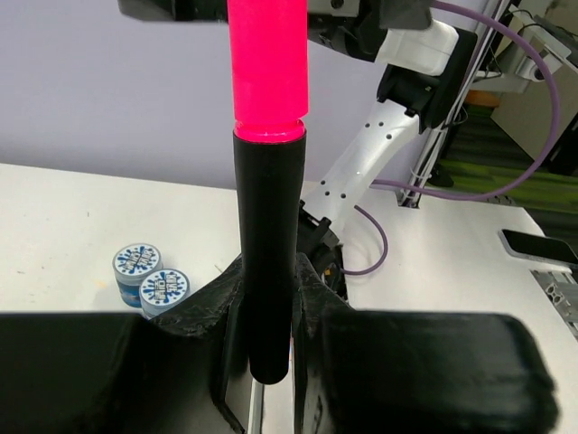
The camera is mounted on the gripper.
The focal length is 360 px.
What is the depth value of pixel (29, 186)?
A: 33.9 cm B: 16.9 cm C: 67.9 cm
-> C
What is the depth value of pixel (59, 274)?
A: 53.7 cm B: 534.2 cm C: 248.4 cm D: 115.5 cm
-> A
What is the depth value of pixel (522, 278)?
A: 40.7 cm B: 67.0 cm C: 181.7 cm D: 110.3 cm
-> B
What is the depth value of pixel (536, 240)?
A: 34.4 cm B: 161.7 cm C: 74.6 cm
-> C
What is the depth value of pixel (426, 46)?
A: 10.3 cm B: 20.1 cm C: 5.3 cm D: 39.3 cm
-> D
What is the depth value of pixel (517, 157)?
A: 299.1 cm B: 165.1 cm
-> A
